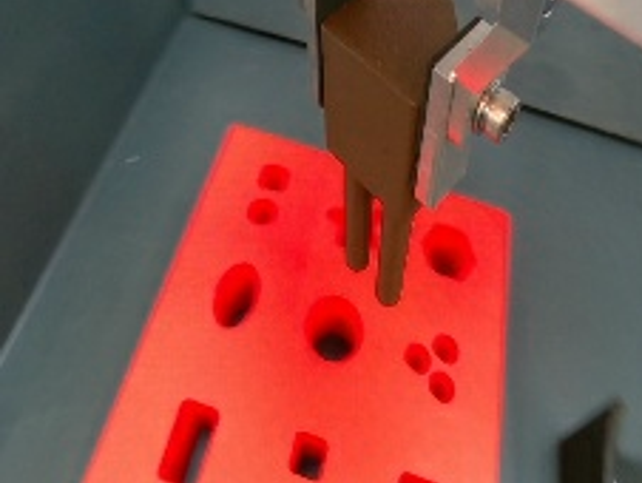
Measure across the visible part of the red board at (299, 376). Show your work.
Actual size ≈ 22.8 cm
Edges: (147, 327), (498, 442)
Size in pixels = √((498 - 147)² + (442 - 327)²) = 369 px
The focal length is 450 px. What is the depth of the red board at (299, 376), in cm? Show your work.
Distance from the camera = focal length · actual size / size in pixels = 450 · 22.8 / 369 = 27.8 cm
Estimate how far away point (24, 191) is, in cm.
32.7
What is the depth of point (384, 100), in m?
0.122
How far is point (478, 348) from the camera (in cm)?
29.6
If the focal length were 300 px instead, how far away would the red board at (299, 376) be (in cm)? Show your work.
Distance from the camera = focal length · actual size / size in pixels = 300 · 22.8 / 369 = 18.5 cm
